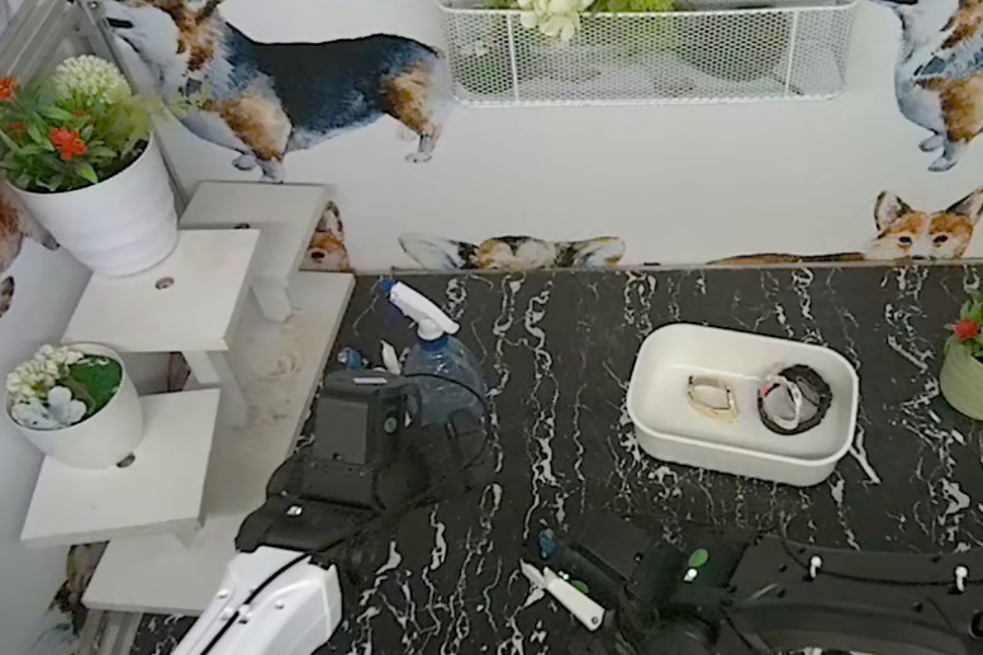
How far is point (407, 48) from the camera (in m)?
1.03
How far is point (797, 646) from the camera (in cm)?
60.6
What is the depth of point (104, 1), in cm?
96.6
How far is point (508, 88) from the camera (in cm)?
91.8
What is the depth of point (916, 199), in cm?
121.7
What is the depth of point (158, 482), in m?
0.86
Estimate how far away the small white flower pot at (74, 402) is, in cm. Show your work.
True span ≈ 10.9 cm
Opposite edges: (74, 341), (74, 464)
Apparent span = 464 - 341 = 123 px
Focal length ≈ 950 px
Depth = focal length · true span / apparent span = 950 · 10.9 / 123 = 84.2 cm
